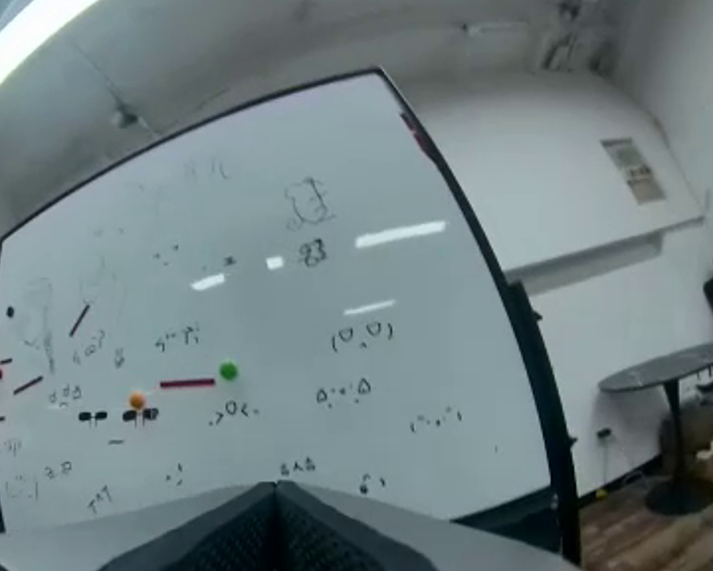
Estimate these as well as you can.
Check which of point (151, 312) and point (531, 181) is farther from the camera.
Point (531, 181) is further away.
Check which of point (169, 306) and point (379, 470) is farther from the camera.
Point (169, 306) is further away.
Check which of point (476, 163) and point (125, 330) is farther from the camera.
Point (476, 163) is further away.
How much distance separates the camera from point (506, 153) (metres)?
Estimated at 2.103 meters.
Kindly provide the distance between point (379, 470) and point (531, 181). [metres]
Best guess: 2.243 meters.
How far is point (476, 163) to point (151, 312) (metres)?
Roughly 2.193 meters in a straight line.
